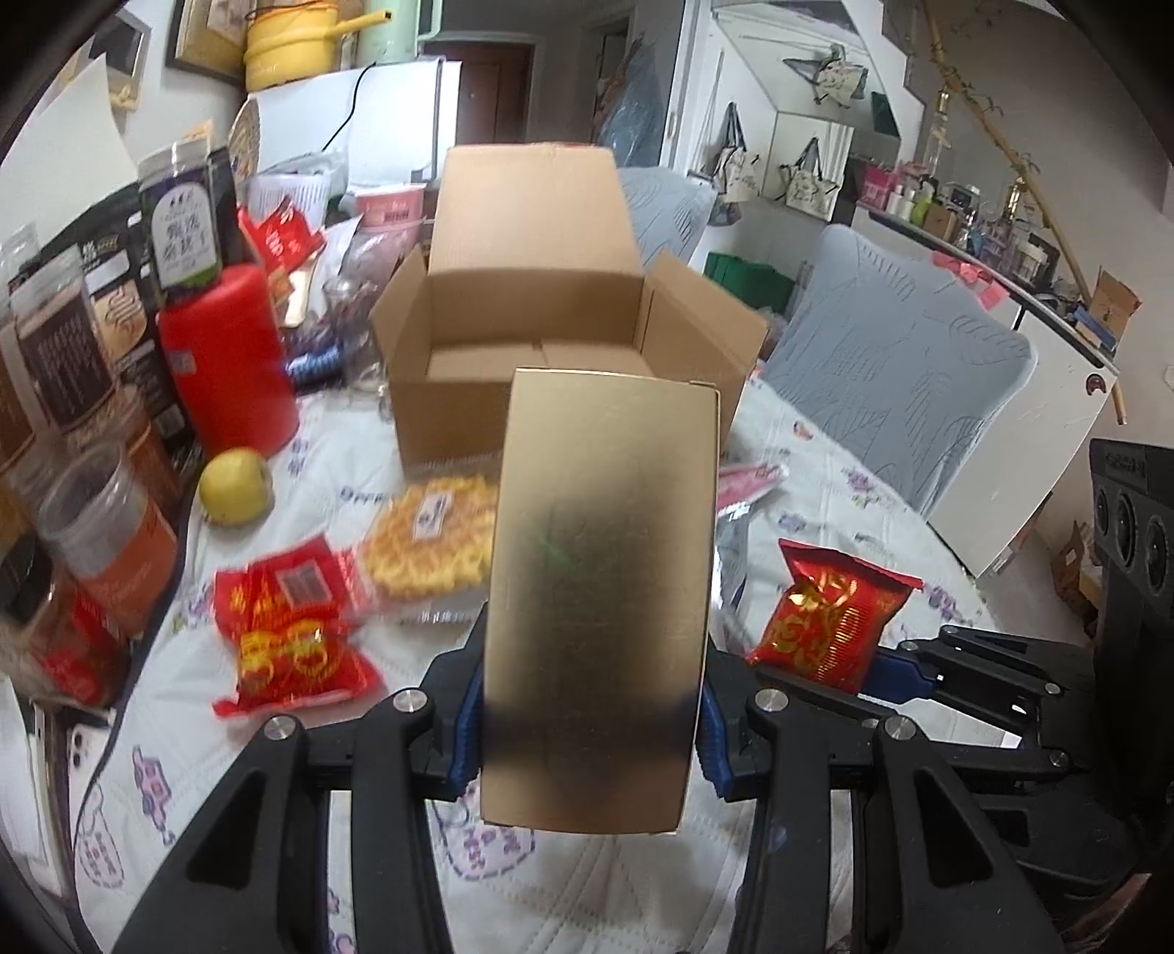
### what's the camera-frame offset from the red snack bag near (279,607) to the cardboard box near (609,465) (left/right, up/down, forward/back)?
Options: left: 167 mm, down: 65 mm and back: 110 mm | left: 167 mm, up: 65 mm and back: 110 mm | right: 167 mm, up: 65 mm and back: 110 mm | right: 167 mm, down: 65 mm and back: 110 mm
right: 167 mm, up: 65 mm and back: 110 mm

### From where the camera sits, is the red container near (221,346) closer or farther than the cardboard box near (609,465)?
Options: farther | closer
farther

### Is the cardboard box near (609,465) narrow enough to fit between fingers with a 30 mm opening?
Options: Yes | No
No

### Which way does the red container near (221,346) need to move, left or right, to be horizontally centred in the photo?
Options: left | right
right

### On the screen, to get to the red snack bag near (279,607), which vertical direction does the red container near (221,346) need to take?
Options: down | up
down

